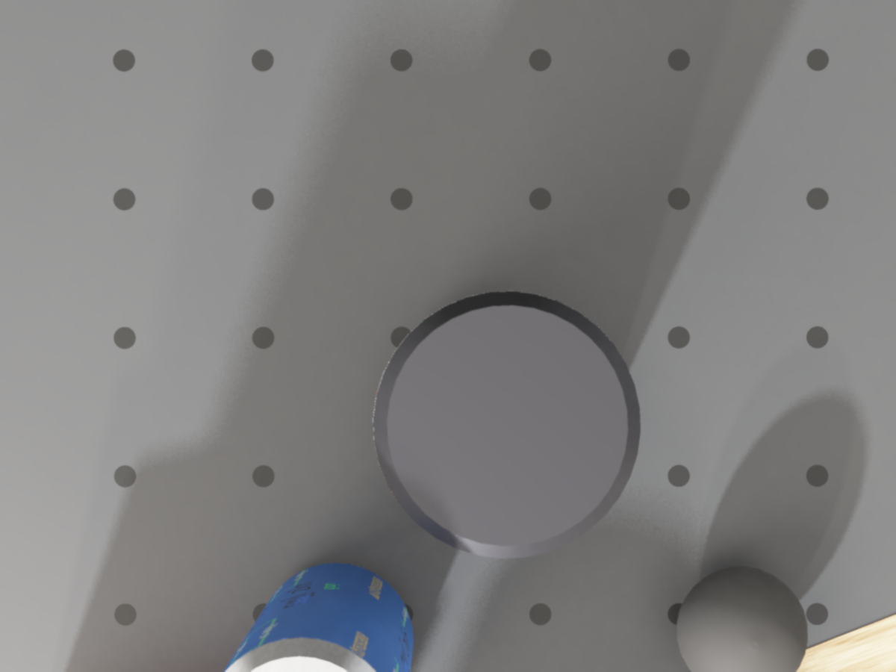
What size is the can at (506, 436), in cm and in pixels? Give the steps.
Physical span ≈ 7.3 cm
Opposite edges: (506, 291), (506, 558)
Span in pixels = 558 − 291 = 267 px
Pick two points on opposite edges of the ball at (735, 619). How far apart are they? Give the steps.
Physical span ≈ 4.1 cm
Opposite edges: (678, 619), (806, 619)
Span in pixels = 806 − 678 = 128 px
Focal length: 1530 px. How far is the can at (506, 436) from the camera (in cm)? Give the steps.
Depth = focal length × physical span / span in pixels = 1530 × 7.3 / 267 = 41.8 cm
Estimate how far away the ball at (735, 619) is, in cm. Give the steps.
Depth = focal length × physical span / span in pixels = 1530 × 4.1 / 128 = 49.0 cm
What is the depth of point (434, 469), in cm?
41.9
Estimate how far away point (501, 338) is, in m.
0.42
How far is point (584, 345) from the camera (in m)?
0.42
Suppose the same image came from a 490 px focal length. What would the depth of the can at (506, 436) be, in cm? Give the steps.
Depth = focal length × physical span / span in pixels = 490 × 7.3 / 267 = 13.4 cm
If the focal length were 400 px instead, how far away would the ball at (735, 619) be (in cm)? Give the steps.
Depth = focal length × physical span / span in pixels = 400 × 4.1 / 128 = 12.8 cm
